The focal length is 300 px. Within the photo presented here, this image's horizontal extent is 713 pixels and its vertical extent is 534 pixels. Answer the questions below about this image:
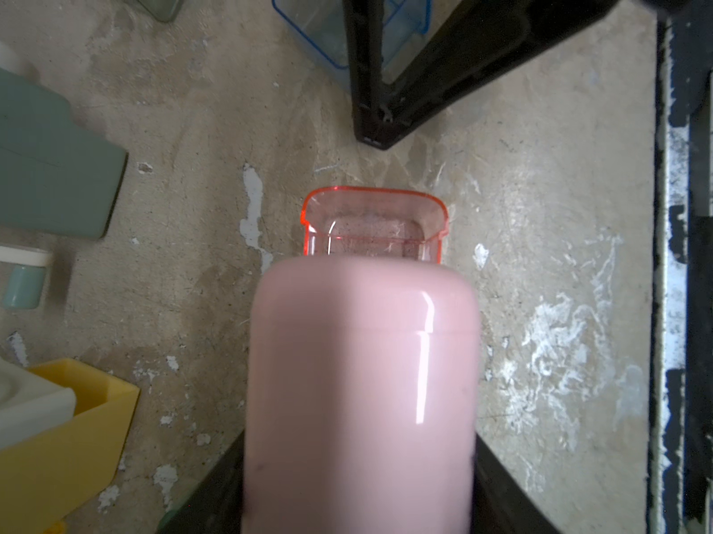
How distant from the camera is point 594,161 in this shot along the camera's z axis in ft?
0.435

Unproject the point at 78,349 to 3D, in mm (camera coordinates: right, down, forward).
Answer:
(-153, 43, 168)

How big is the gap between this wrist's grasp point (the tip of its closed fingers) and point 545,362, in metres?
0.090

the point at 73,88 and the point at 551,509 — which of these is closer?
the point at 551,509

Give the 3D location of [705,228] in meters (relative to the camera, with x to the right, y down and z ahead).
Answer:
(0.149, -0.015, 0.124)

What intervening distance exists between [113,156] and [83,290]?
0.072 metres

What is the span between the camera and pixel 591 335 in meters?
0.130

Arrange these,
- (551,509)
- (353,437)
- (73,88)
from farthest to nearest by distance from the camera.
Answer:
(73,88)
(551,509)
(353,437)

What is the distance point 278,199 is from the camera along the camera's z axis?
0.505 feet

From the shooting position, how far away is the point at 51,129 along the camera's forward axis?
0.425ft

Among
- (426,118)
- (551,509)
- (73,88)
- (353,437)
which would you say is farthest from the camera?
(73,88)

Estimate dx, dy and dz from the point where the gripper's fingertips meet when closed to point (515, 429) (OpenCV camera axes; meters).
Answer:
(0.069, 0.018, 0.037)

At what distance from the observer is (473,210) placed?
0.139 metres

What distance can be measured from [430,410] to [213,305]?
131 mm

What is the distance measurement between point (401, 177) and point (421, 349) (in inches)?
4.01

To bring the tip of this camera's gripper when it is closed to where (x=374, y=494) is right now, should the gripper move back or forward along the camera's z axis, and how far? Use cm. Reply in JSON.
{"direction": "back", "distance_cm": 3.4}

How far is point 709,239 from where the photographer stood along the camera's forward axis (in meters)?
0.124

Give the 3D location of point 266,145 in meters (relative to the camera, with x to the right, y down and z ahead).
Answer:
(-0.047, -0.059, 0.156)

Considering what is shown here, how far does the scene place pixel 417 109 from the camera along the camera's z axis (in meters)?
0.106

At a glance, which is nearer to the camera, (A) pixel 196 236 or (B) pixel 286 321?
(B) pixel 286 321

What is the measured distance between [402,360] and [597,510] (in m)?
0.139

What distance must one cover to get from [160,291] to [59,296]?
63mm

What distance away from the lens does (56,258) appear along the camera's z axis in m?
0.172

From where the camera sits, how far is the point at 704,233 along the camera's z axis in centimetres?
12.4

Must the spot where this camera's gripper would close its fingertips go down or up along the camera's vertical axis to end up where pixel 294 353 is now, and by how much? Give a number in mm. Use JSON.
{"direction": "up", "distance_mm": 32}

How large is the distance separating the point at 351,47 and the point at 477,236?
0.091m

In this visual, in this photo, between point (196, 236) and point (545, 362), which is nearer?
point (545, 362)
